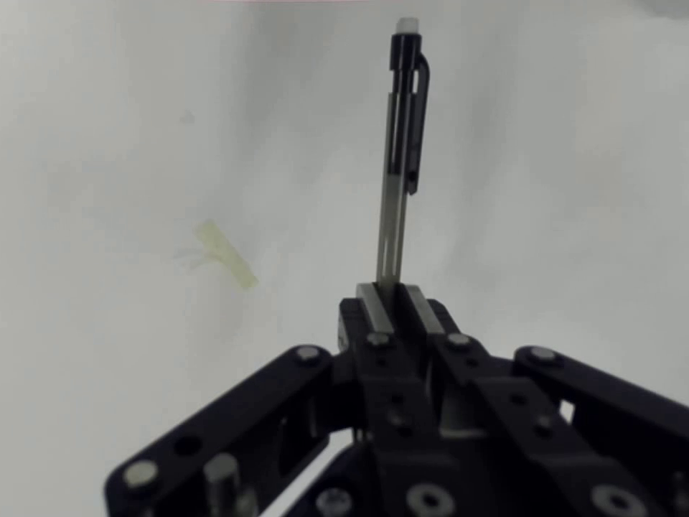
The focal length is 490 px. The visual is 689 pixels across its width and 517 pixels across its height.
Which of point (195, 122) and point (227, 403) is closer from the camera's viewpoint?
point (227, 403)

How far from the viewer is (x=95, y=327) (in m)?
0.222

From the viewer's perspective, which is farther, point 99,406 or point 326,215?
point 99,406

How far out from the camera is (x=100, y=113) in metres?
0.182

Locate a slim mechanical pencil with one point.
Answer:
[395, 210]

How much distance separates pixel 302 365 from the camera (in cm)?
11.5

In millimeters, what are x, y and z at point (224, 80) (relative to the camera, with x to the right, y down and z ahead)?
(-46, -67, 182)

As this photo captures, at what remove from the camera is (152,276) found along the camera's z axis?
0.699 ft

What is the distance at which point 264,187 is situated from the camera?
0.659ft

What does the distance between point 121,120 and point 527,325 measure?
0.658 ft

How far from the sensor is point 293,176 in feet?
0.656

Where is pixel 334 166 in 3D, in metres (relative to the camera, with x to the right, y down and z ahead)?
(-0.005, -0.037, 0.200)

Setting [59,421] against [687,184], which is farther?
[59,421]

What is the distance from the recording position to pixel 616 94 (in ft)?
0.650

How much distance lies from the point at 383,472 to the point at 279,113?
0.482 ft

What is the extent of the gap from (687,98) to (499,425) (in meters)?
0.174

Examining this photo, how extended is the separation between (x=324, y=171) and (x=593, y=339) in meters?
0.153

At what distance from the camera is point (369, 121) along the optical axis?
0.194 m
